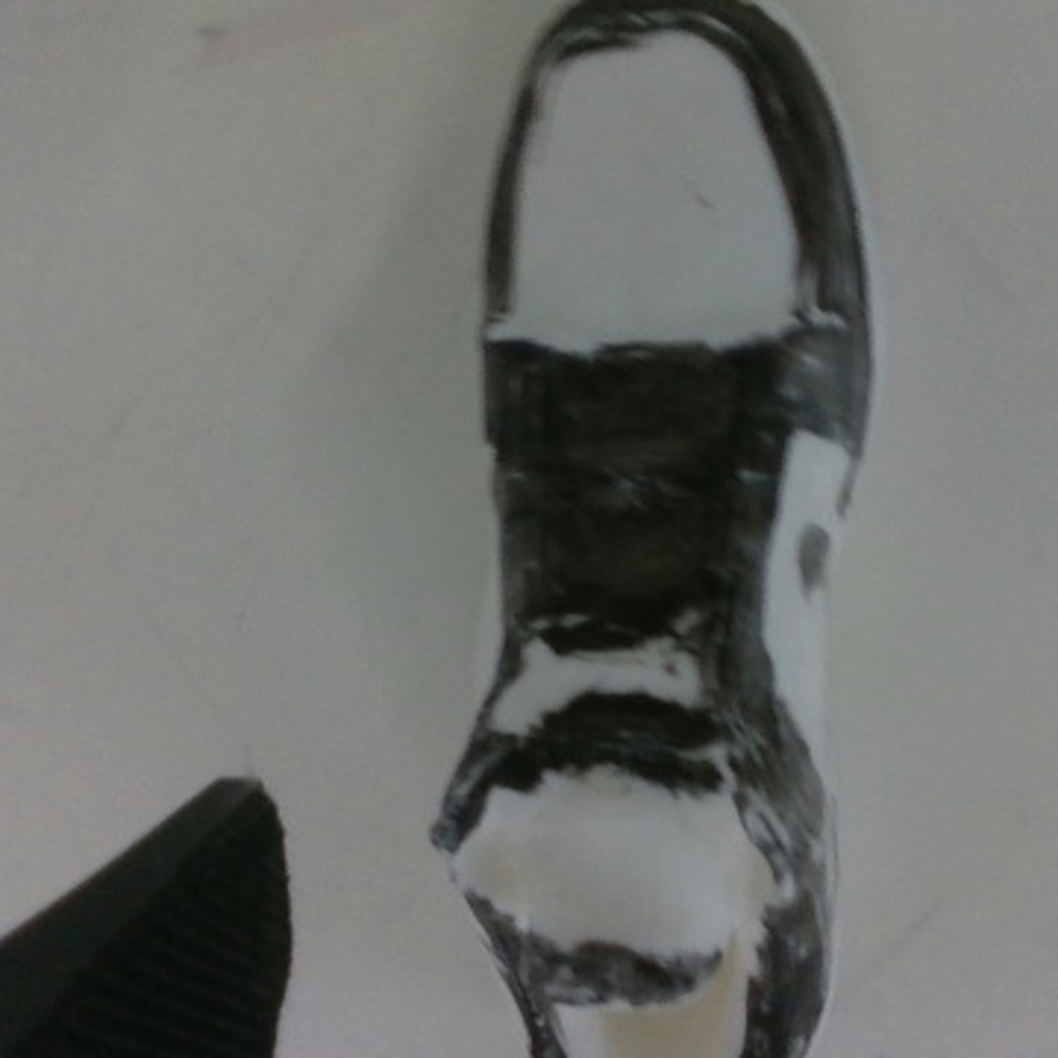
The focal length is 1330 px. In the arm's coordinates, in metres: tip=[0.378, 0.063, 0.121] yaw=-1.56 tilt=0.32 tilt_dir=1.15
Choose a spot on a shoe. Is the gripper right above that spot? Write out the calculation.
Shoe: at (630, 836)
Spot straight below the gripper: (818, 626)
Gap right in the picture ≈ -0.017 m
Gap up in the picture ≈ -0.019 m
Picture right, in the arm's axes = (cos(yaw), sin(yaw)) = (cos(-1.56), sin(-1.56)) = (0.011, -1.000)
Picture up, in the arm's axes = (-sin(yaw), cos(yaw)) = (1.000, 0.011)
Move = gap right × picture right + gap up × picture up = -0.017 × (0.011, -1.000) + (-0.019) × (1.000, 0.011) = (-0.019, 0.017) m
New position = tip + move = (0.378, 0.063) + (-0.019, 0.017) = (0.359, 0.080) m
Length of the move = √((-0.019)² + 0.017²) = 0.025 m
Lined up (within 0.02 m)? 0.025 ≥ 0.02, so no
